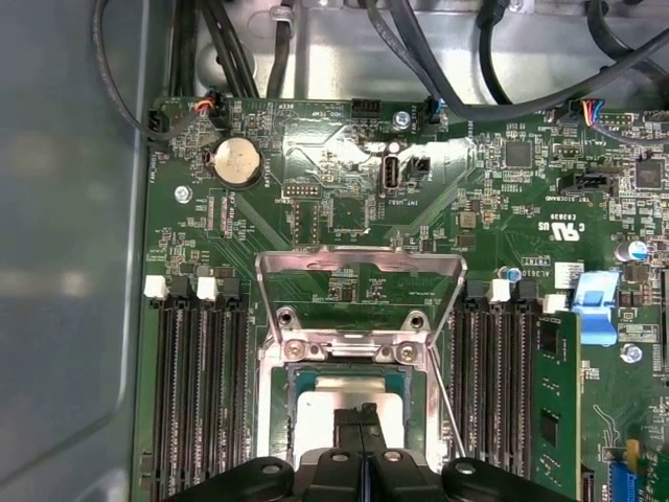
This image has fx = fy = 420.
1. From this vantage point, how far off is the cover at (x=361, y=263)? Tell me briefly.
Depth: 0.177 m.
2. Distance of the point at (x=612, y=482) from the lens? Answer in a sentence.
Its depth is about 0.172 m.
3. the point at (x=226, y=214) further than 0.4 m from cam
No.
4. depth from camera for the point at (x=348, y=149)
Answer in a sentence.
The camera is 0.181 m from the point at (x=348, y=149).
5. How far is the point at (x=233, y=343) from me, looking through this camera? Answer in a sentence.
Its depth is about 0.173 m.
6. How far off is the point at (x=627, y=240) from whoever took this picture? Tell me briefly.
Maybe 0.179 m.
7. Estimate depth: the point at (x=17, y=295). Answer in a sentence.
The camera is 0.112 m from the point at (x=17, y=295).
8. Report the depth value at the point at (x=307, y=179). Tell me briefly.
Looks like 0.181 m.
